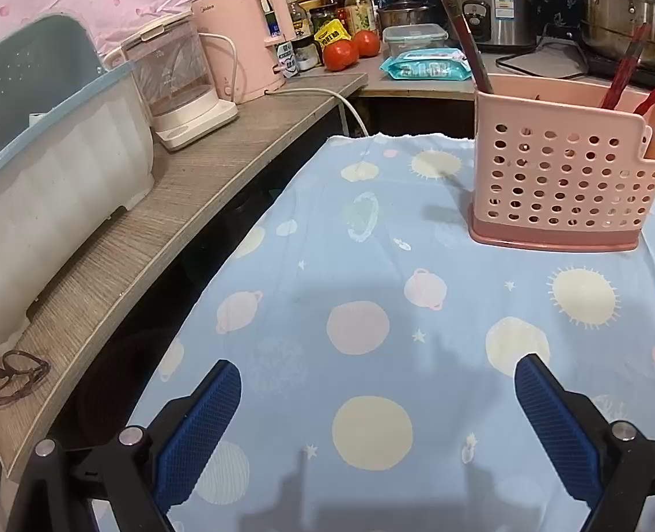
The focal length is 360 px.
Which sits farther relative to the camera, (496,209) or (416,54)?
(416,54)

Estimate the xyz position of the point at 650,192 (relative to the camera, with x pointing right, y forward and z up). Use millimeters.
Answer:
(285, 212, 66)

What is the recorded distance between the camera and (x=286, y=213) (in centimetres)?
39.4

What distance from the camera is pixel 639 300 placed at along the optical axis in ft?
0.714

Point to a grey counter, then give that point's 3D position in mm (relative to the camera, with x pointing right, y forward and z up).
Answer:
(144, 230), at (-218, 378, 40)

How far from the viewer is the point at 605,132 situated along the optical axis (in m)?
0.190

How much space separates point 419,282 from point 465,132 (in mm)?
521

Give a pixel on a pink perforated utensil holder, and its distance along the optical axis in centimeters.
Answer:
(568, 172), 22.8 centimeters

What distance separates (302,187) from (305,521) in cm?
35.3

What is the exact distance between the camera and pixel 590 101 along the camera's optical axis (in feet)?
0.736

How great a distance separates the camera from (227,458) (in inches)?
8.70

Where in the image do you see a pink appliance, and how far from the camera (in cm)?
(248, 40), 56.2 cm

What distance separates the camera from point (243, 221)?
1.432ft

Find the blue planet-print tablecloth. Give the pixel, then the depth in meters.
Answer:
(432, 345), 0.247 meters

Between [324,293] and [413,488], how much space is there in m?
0.174

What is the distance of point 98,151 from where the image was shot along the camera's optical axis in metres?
0.338

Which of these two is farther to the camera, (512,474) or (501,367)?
(501,367)

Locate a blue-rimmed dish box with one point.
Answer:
(29, 183)

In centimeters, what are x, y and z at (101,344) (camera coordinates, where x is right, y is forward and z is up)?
(-21.8, 28.2, -7.4)

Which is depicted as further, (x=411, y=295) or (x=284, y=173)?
(x=284, y=173)

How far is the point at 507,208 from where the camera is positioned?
27.7cm

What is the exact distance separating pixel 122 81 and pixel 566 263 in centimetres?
52.6

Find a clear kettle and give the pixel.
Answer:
[179, 80]
